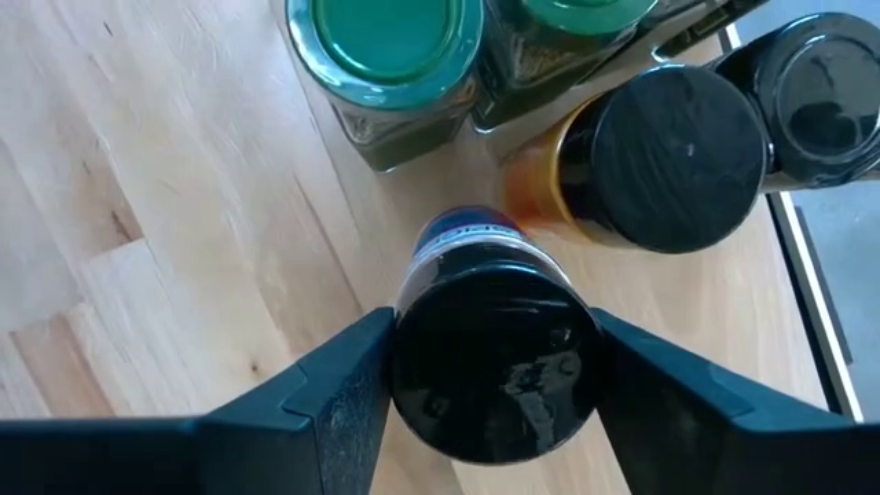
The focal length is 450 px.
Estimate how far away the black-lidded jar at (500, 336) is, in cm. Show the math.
Actual size ≈ 4.0 cm
Opposite edges: (397, 328), (600, 345)
Size in pixels = √((600 − 397)² + (345 − 328)²) = 204 px
Distance from the camera = focal length × actual size ÷ size in pixels = 450 × 4.0 ÷ 204 = 8.8 cm
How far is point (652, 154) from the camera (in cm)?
10.3
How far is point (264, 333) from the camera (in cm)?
25.0
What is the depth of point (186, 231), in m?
0.243
